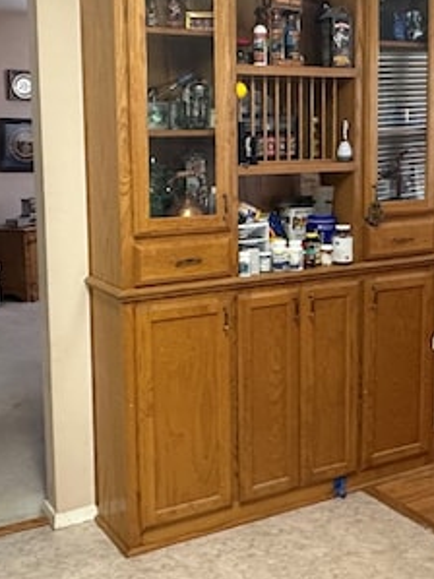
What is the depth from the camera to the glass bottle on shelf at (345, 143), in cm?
296.1
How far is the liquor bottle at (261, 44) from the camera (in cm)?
282.2
